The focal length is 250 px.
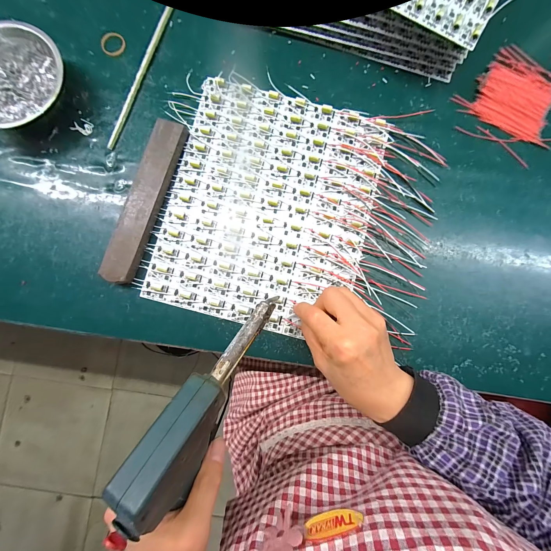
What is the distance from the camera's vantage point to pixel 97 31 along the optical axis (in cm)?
32.3

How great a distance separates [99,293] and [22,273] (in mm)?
95

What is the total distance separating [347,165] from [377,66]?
0.15m

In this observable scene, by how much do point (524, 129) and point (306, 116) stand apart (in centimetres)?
28.0

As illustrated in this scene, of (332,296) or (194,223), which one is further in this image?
(194,223)

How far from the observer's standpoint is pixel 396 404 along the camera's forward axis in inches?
8.75

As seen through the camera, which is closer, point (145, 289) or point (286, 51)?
point (145, 289)

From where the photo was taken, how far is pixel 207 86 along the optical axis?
12.46 inches

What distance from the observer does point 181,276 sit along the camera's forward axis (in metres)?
0.30

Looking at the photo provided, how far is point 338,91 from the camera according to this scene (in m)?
0.32

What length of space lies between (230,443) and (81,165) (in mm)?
438

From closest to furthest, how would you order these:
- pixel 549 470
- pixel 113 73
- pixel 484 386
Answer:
pixel 549 470 → pixel 484 386 → pixel 113 73

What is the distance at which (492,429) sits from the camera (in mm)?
215

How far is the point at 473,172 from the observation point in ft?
1.04

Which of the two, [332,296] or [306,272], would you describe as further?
[306,272]

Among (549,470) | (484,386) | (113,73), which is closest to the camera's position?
(549,470)

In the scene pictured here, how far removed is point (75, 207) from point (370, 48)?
1.404 ft

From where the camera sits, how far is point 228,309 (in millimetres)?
295

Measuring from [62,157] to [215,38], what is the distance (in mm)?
249

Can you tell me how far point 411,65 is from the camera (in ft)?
1.08

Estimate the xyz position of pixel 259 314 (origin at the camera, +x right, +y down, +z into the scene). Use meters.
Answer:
(-0.015, 0.036, 0.227)

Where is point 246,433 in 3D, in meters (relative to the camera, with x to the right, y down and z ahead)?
(-0.042, 0.232, 0.364)

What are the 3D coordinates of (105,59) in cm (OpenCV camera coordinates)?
(-22.0, -28.0, 32.1)
